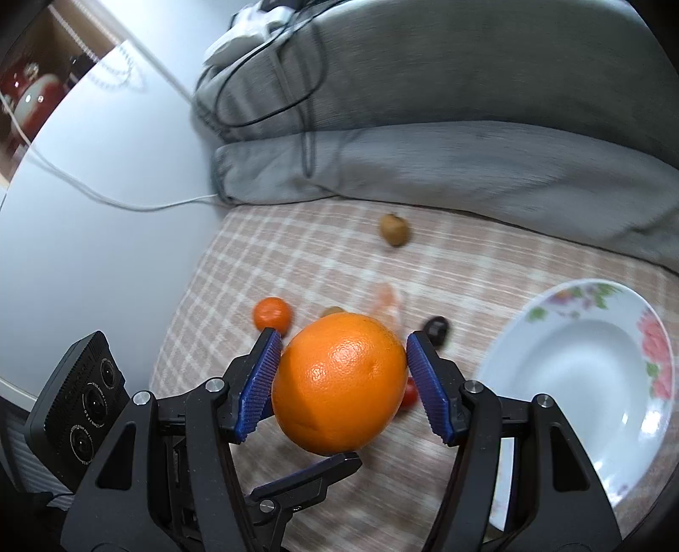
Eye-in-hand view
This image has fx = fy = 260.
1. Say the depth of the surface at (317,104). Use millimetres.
About 254 mm
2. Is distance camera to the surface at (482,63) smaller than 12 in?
Yes
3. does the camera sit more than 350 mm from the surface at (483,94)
No
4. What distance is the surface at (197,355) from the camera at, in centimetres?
About 30.2 cm
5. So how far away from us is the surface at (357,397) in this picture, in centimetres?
About 9.8 cm
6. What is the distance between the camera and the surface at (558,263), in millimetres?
About 161 mm
